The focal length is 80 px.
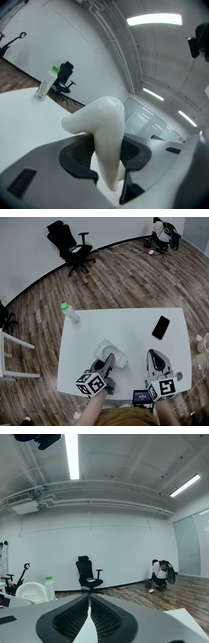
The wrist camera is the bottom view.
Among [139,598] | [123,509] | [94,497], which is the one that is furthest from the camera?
[123,509]

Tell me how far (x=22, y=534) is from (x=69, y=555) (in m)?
1.979

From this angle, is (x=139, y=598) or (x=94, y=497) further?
(x=94, y=497)

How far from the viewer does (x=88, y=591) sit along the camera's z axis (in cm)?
200.6

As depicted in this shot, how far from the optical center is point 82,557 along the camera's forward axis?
2.305 m

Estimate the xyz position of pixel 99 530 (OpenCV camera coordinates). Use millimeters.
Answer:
(-170, -269, 2800)

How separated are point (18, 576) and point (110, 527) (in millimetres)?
3747

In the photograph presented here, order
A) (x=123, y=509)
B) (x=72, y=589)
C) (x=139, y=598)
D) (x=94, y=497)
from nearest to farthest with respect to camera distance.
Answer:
(x=139, y=598)
(x=72, y=589)
(x=94, y=497)
(x=123, y=509)

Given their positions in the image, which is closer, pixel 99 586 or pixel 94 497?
pixel 99 586

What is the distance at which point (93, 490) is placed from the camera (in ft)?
9.235

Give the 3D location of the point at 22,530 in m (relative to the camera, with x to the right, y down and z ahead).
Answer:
(-2.896, -0.427, 2.116)

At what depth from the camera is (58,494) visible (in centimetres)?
243.6

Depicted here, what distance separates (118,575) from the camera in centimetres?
258.6

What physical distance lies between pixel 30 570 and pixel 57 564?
3.286 ft

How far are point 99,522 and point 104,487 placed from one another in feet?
3.918

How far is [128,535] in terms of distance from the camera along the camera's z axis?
3.043 meters

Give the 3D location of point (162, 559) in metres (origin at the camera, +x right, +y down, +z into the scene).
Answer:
(2.592, 0.810, 3.237)

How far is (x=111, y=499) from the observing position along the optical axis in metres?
2.546

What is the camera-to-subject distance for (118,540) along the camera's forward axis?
9.462ft

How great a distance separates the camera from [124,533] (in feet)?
9.903

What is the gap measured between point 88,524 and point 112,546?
1116 mm

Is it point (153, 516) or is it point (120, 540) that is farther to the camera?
point (153, 516)

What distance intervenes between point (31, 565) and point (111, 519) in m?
3.230
